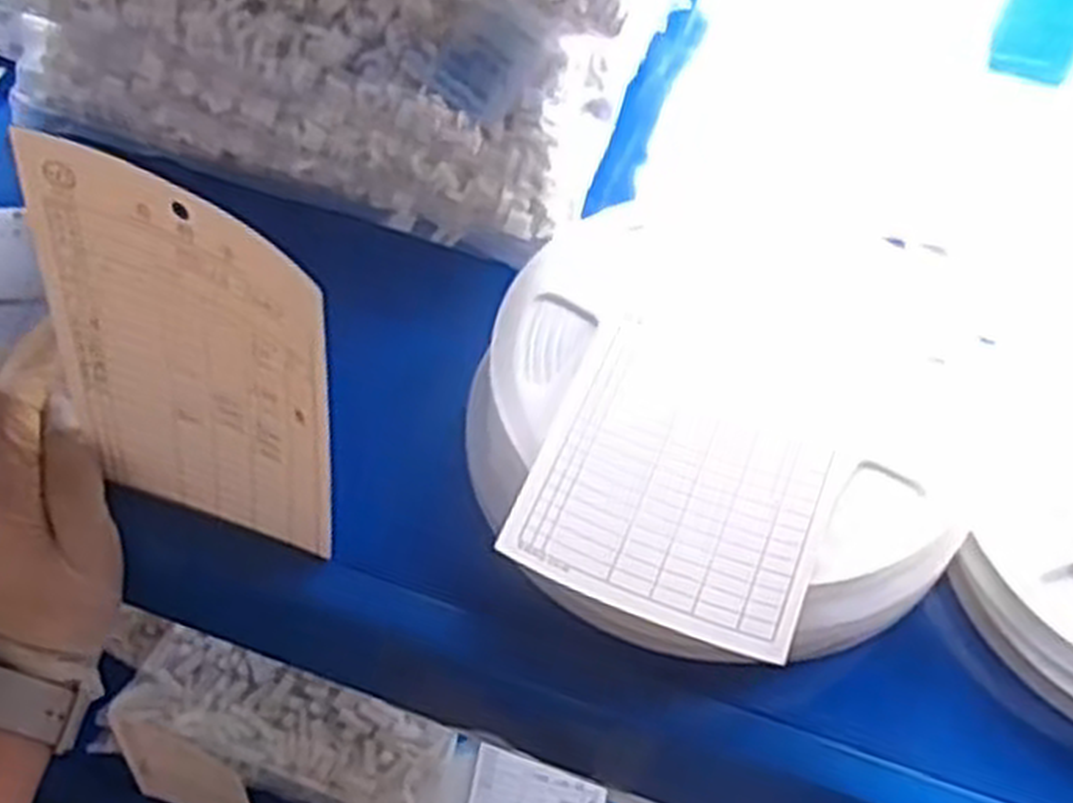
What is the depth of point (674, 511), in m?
0.38
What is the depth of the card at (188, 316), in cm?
34.5
